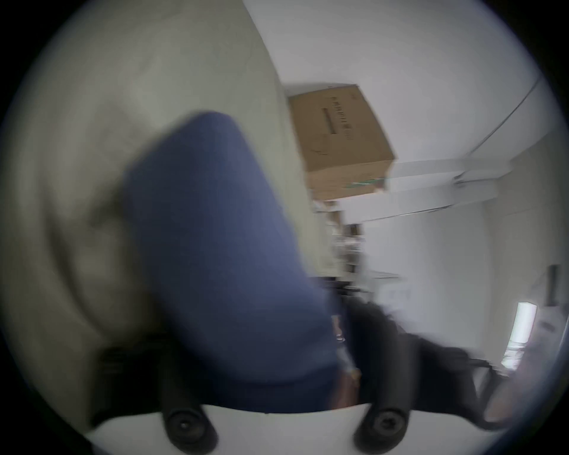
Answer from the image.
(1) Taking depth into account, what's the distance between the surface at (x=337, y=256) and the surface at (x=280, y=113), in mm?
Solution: 881
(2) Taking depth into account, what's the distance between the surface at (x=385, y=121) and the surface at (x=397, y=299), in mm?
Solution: 2986
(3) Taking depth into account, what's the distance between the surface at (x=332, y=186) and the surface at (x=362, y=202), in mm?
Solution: 2194
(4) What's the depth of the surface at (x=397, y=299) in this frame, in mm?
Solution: 2561
